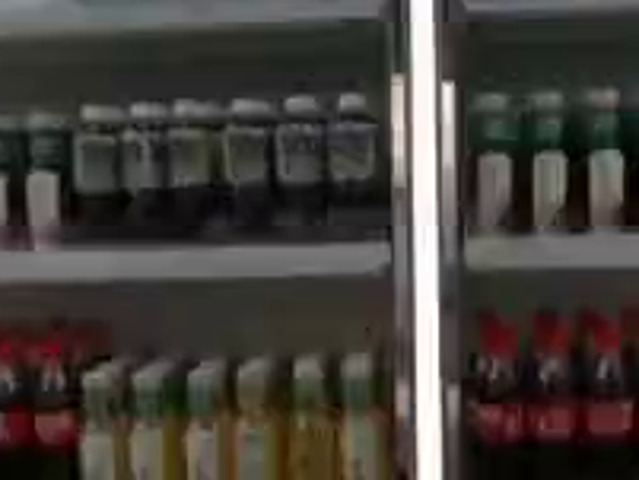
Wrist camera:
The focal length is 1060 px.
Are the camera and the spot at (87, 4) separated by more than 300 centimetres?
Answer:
no
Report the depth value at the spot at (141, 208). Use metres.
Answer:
1.482 metres
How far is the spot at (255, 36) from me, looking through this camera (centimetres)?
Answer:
157.0 centimetres
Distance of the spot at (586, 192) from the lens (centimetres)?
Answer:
141.5 centimetres
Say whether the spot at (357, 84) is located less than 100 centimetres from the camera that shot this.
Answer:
no
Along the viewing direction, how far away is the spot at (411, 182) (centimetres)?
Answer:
128.8 centimetres
